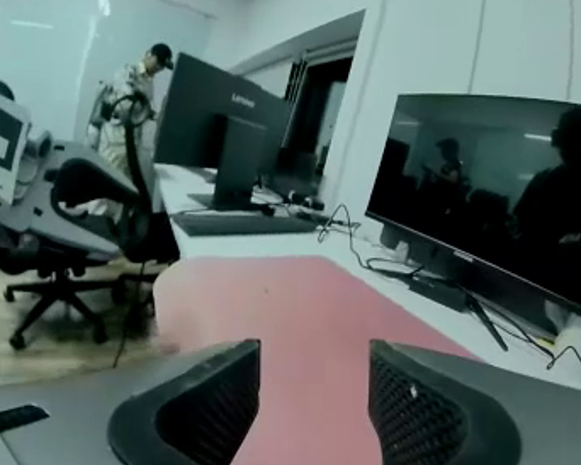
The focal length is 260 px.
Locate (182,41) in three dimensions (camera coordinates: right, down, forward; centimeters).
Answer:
(-121.5, -207.4, 230.9)

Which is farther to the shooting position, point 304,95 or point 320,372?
point 304,95

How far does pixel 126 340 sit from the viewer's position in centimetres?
108.2

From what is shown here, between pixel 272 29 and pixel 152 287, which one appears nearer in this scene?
pixel 152 287

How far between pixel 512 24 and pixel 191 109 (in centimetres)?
103.3

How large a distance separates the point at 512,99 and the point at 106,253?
2.329ft

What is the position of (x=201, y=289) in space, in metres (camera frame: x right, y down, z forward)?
(-0.136, 0.087, 0.380)

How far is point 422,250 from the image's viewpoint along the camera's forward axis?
0.66m

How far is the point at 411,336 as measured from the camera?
1.172 ft

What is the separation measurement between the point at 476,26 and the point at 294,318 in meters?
1.03

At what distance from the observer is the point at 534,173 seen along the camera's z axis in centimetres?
35.4

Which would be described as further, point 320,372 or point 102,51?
point 102,51

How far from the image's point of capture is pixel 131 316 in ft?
4.06

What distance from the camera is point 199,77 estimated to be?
0.66 metres

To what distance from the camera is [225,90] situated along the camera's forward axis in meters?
0.74

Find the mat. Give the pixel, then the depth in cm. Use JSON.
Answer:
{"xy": [298, 357], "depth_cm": 28.6}

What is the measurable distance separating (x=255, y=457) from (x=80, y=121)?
3.17m

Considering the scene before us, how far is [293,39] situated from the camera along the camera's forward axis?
1.51 m

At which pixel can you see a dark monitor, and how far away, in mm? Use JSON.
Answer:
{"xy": [518, 194], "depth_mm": 381}
